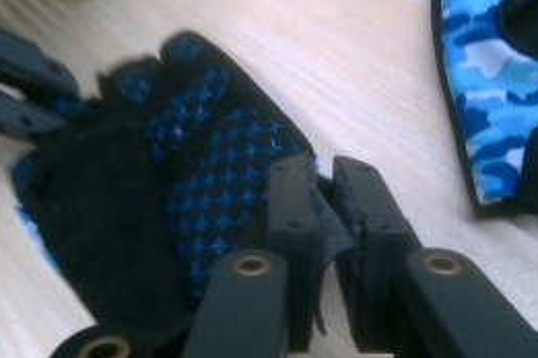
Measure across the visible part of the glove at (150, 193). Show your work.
True size ≈ 7.9 cm
Edge pixels: (65, 277), (258, 89)
Size in the image = √((258 - 65)² + (277 - 89)²) = 269 px
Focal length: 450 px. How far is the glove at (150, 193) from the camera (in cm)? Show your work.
Depth = focal length · true size / size in the image = 450 · 7.9 / 269 = 13.2 cm
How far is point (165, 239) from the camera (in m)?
0.126
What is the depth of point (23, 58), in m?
0.146
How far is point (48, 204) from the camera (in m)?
0.138
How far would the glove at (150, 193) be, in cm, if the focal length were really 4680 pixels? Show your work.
Depth = focal length · true size / size in the image = 4680 · 7.9 / 269 = 137.4 cm
